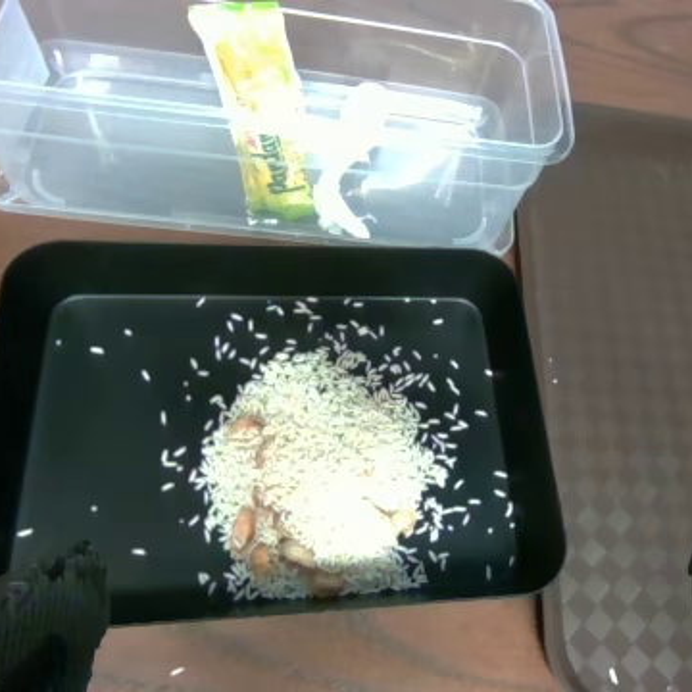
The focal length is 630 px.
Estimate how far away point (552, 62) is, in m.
0.34
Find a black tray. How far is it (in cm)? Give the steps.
Location: (68, 441)
Edges: (250, 613), (258, 248)
Apparent span = sqrt((258 - 250)^2 + (613 - 248)^2) = 365 px
Physical span: about 19.0 cm
Depth = focal length * physical span / apparent span = 630 * 19.0 / 365 = 32.8 cm
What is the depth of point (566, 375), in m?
0.38
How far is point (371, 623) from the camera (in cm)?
30.5
